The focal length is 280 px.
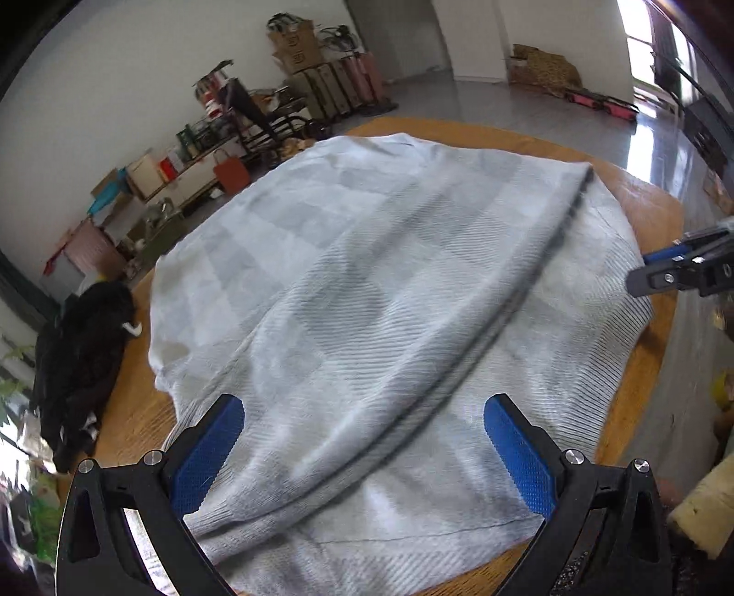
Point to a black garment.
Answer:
[77,358]

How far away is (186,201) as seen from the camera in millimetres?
1918

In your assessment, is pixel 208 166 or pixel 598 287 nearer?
pixel 598 287

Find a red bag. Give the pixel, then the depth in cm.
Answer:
[229, 172], 172.9 cm

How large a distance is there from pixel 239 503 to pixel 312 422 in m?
0.071

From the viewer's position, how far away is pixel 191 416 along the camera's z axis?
0.603ft

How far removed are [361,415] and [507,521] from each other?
0.325 feet

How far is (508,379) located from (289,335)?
0.149 meters

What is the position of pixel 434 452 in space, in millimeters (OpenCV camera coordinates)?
(36, 72, 130)

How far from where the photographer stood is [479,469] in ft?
0.387

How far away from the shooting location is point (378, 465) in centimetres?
13.5

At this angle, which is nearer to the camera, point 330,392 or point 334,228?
point 330,392

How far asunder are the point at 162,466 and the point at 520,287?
0.691 feet

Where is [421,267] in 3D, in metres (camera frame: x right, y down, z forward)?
(0.041, -0.033, 0.202)

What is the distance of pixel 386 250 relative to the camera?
0.223 meters

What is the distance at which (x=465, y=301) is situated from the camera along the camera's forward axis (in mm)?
172

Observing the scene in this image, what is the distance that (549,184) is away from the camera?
212mm

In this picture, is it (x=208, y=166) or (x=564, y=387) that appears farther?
(x=208, y=166)

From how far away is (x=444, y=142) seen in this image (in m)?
0.376

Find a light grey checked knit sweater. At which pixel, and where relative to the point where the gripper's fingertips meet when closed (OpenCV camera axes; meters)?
[367, 274], offset (0.002, -0.064, 0.083)

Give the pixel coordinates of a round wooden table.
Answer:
[642,201]
